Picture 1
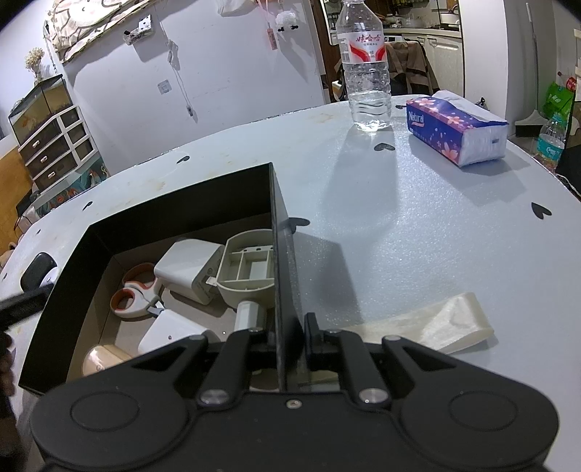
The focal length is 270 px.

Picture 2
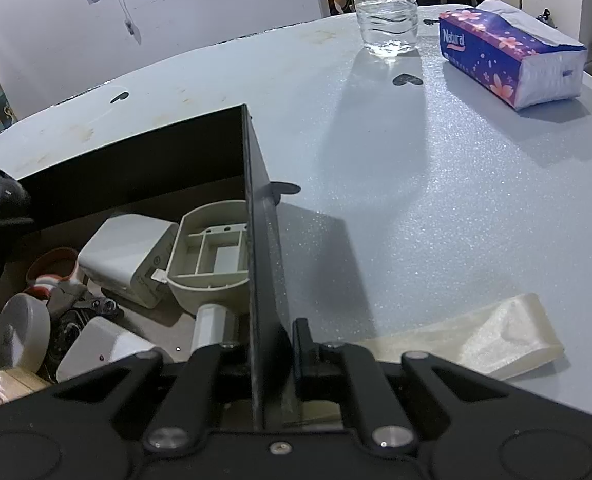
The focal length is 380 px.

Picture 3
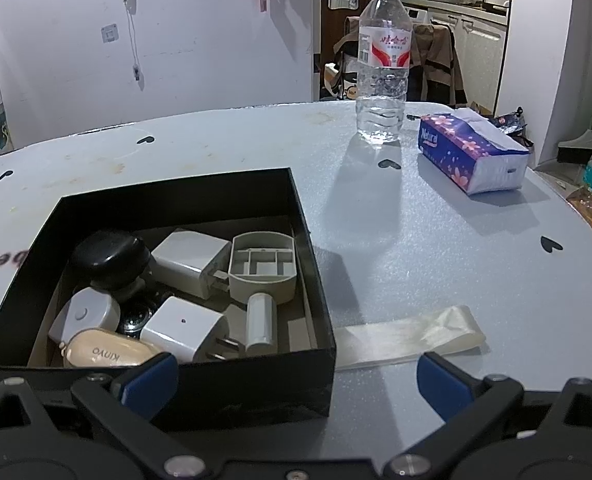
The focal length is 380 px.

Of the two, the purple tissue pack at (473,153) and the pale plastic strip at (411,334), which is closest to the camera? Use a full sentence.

Comparing how far the purple tissue pack at (473,153) and the pale plastic strip at (411,334) are from the camera, the nearer is the pale plastic strip.

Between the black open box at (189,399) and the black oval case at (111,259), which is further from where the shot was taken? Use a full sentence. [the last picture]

Comparing the black open box at (189,399) and the black oval case at (111,259), the more distant object is the black oval case.

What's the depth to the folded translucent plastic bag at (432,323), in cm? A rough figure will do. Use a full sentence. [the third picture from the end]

Relative to the camera, the folded translucent plastic bag at (432,323) sits at a depth of 14 cm.

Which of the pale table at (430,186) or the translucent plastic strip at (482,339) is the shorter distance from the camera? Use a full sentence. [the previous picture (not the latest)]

Of the pale table at (430,186) and the translucent plastic strip at (482,339), nearest the camera position is the translucent plastic strip.

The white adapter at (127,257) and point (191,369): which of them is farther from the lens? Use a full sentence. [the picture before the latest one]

In terms of distance to the camera, between the white adapter at (127,257) and point (191,369) the larger belongs to the white adapter at (127,257).

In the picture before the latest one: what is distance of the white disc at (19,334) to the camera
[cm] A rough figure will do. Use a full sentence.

Looking through the camera, the white disc at (19,334) is about 16 cm away.

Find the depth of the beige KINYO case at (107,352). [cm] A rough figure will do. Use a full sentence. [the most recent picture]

The distance between the lens and the beige KINYO case at (107,352) is 19 cm.

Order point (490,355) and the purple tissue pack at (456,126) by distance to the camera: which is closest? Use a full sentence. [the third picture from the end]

Looking at point (490,355) and the purple tissue pack at (456,126), what sits nearer the lens is point (490,355).

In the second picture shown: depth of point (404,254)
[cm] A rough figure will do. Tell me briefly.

Point (404,254) is at a depth of 19 cm.

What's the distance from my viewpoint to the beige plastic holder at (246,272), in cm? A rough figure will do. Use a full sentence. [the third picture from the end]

The beige plastic holder at (246,272) lies at roughly 19 cm from the camera.

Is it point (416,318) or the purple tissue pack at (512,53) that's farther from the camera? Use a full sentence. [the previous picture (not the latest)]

Of point (416,318) and the purple tissue pack at (512,53), the more distant from the viewpoint is the purple tissue pack at (512,53).

